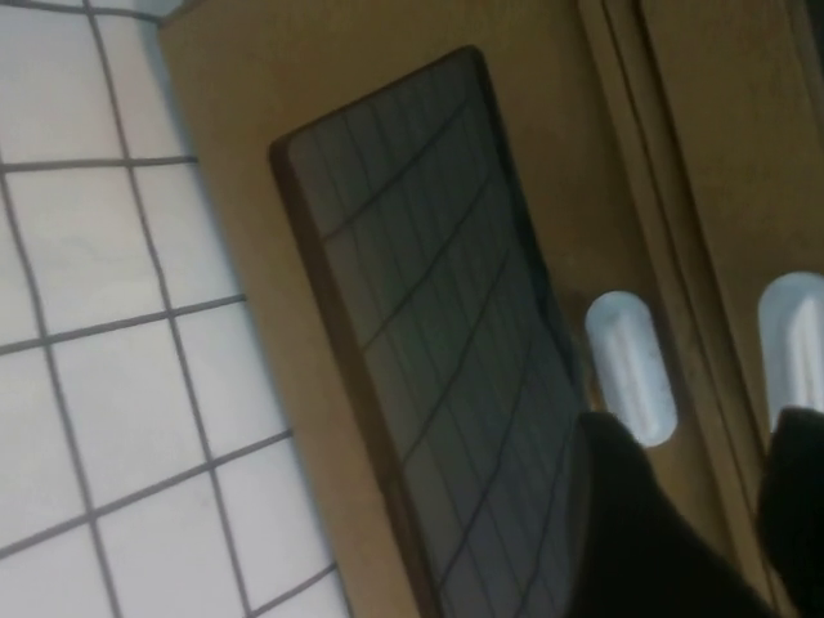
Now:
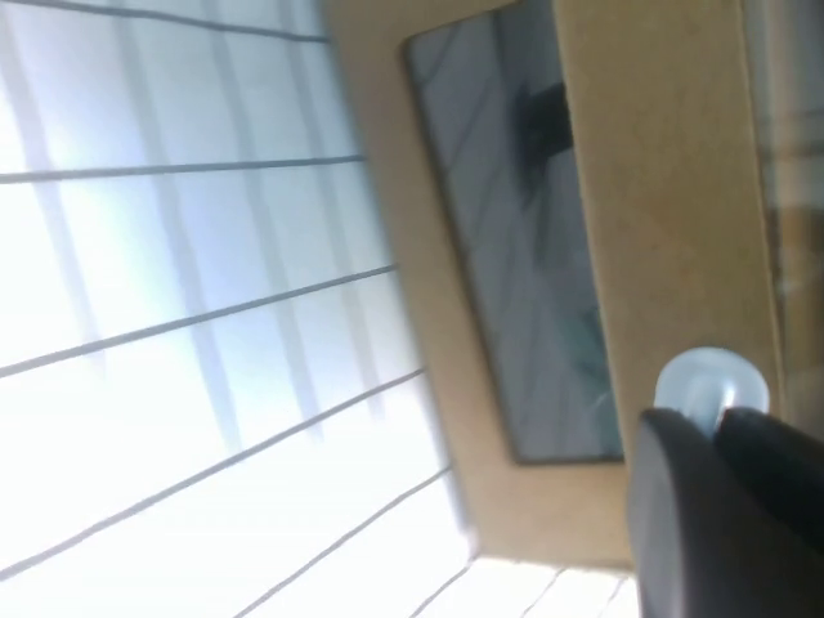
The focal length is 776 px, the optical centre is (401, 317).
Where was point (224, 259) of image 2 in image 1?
[0, 474]
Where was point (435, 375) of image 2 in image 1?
[352, 569]
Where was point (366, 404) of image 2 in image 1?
out of view
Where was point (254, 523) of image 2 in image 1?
out of view
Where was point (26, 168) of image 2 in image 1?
out of view
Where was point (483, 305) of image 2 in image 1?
[395, 481]
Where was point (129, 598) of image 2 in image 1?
out of view
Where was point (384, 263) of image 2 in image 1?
[275, 428]
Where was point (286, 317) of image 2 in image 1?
[108, 534]
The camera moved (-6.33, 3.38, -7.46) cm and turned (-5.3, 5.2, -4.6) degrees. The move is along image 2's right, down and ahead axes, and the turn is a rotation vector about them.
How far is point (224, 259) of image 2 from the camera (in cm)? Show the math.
In image 1: (0, 474)
Lens distortion: small
With the camera's turn undone = (0, 474) rotated by (5.3, -5.2, 4.6) degrees = (-97, 370)
Disparity in x = -97 - 224 = -321 px
Pixels from centre = -97 - 401 = -498 px
Depth = (focal length * move right - pixels from centre * move ahead) / disparity = (776 * (-6.33) - (-498) * (-7.46)) / (-321) = (-4912.08 - 3715.08) / (-321) = -8627.16 / (-321) = 26.9 cm
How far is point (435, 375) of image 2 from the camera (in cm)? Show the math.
In image 1: (352, 569)
Lens distortion: small
With the camera's turn undone = (352, 569) rotated by (5.3, -5.2, 4.6) degrees = (266, 487)
Disparity in x = 266 - 435 = -169 px
Pixels from centre = 266 - 401 = -135 px
Depth = (focal length * move right - pixels from centre * move ahead) / disparity = (776 * (-6.33) - (-135) * (-7.46)) / (-169) = (-4912.08 - 1007.1) / (-169) = -5919.18 / (-169) = 35.0 cm
